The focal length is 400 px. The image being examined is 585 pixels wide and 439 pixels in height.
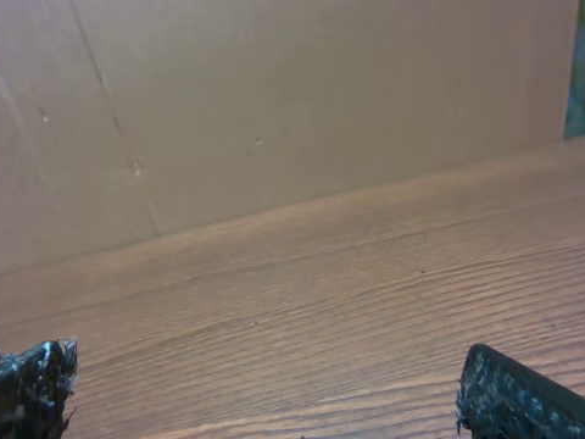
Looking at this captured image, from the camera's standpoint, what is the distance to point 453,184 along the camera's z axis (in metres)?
0.59

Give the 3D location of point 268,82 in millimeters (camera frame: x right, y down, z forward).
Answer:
(-35, -197, 565)

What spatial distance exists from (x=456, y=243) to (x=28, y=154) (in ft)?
1.99

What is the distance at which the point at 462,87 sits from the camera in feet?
1.95

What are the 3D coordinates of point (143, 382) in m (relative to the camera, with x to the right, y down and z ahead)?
(-0.138, 0.150, 0.357)

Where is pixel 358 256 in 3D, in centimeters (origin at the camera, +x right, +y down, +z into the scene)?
(7.7, 4.3, 46.9)

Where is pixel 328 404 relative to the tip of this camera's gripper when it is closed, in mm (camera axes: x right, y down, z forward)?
(32, 105, 205)

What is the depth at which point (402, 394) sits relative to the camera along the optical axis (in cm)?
29.5

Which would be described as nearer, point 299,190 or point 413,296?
point 413,296

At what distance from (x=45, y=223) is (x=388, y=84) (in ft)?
1.90

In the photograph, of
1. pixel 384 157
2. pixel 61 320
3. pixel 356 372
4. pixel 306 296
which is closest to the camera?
pixel 356 372

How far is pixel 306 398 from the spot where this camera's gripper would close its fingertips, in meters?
0.24

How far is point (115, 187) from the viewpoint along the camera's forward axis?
0.61 meters

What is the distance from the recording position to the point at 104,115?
1.839ft

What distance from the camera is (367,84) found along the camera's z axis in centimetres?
58.1

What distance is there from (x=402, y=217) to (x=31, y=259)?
601 millimetres

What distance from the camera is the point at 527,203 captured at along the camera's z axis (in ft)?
1.63

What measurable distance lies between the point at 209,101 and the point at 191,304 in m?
0.29

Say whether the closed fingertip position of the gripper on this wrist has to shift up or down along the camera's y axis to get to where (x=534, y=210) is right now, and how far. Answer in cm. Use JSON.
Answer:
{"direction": "up", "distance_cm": 4.5}

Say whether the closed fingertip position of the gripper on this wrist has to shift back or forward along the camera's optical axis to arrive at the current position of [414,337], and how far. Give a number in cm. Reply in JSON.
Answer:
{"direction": "forward", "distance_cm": 24.5}

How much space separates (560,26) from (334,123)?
0.34 meters

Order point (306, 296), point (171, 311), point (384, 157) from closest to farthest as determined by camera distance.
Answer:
point (306, 296) < point (171, 311) < point (384, 157)

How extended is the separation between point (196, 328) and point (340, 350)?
157mm

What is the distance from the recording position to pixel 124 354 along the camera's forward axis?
39.7 centimetres

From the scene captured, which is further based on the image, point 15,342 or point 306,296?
point 15,342

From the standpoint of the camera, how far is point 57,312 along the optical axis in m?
0.50

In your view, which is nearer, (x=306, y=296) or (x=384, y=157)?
(x=306, y=296)
